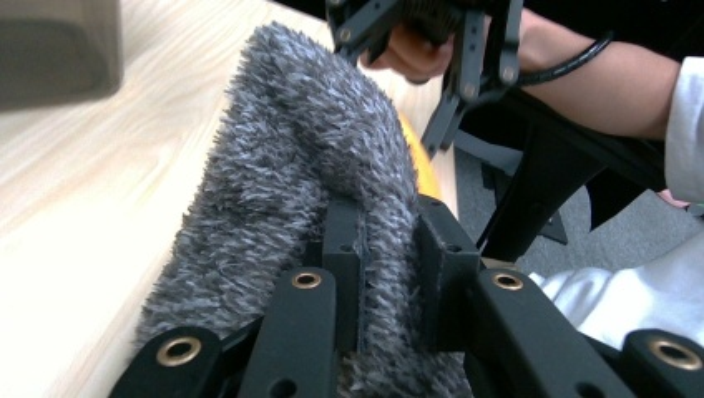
How far into the scene is the spot at pixel (100,22), counting from the camera? (Unit: centimetres) Answer in JSON.
Answer:
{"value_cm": 23.4}
What's the depth to the spot at pixel (425,332)? (Unit: centimetres) Answer in JSON.
Answer:
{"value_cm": 8.2}
Let me know the depth of the spot at pixel (628,214). (Unit: centimetres) Answer in JSON.
Answer:
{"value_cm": 172.2}
Checking: how far is the spot at pixel (660,266) from the spot at pixel (425,332)? (Unit: centimetres) Answer in JSON.
Answer:
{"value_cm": 39.0}
Between the spot at pixel (195,254) and the spot at pixel (560,342), which is further from where the shot was taken? Answer in JSON.
Answer:
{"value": "spot at pixel (195,254)"}
How far is the spot at pixel (660,266) from where the picture was taken? (Unit: centimetres) Answer in JSON.
Answer:
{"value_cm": 34.8}
How far does the spot at pixel (389,174) lie from the point of view of this shot? (Unit: centimetres) Answer in JSON.
Answer:
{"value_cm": 9.0}
